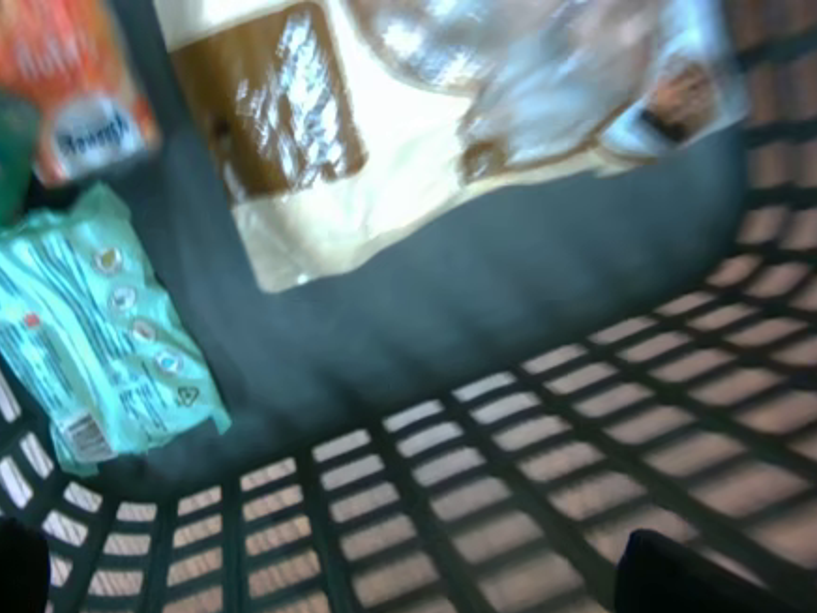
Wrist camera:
Question: Splitting the photo down the middle, which half would be safe to throw away if the mint-green printed packet near (68,300) is needed, right or left?
Answer: Right.

Question: After turning this image 90 degrees to the right, is the barcode in the top or bottom half?
Answer: Top.

Question: If this photo were printed and then turned round through a half circle, which side would the barcode be on, right or left?
Answer: Right.

